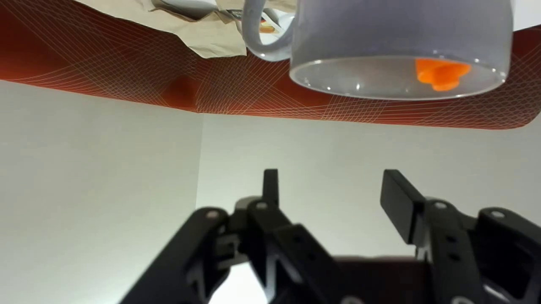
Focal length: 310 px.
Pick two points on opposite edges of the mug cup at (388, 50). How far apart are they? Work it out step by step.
True size: about 12.9 cm
Edges: (250, 50), (510, 50)
Apparent size = 510 - 250 = 260 px
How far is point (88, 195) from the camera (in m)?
1.288
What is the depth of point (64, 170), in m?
1.193
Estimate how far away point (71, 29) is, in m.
0.927
